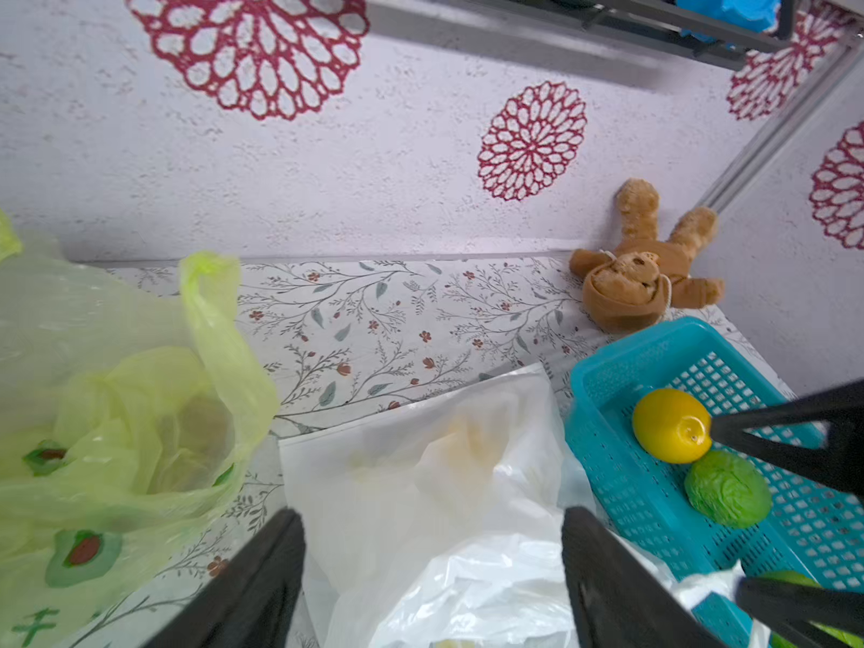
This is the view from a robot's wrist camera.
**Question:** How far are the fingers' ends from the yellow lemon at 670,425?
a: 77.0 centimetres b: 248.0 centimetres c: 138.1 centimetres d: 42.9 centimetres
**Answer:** d

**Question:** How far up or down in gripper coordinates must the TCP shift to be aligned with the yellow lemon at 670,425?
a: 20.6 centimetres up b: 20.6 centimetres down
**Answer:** b

